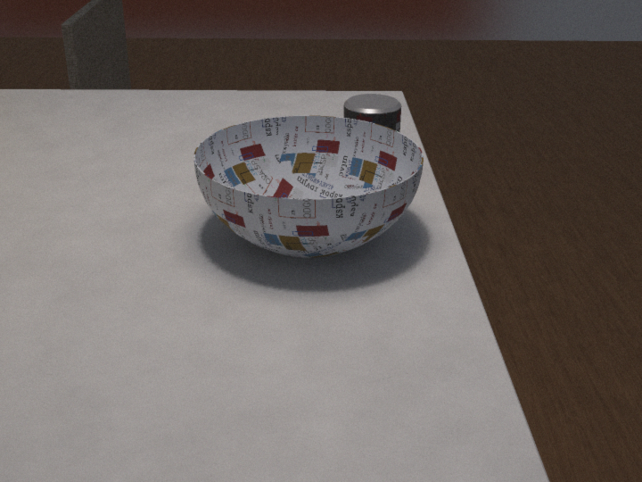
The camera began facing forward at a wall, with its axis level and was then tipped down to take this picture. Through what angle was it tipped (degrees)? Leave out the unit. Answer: 28
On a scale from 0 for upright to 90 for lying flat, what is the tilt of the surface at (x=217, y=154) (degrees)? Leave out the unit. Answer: 12
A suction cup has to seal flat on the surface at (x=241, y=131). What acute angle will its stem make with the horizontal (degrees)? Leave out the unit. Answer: 3
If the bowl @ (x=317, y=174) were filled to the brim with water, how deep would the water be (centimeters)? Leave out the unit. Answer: 9.4
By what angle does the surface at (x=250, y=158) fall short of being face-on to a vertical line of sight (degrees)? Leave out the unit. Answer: 64
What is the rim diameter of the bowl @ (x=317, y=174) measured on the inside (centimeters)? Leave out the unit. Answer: 25.1
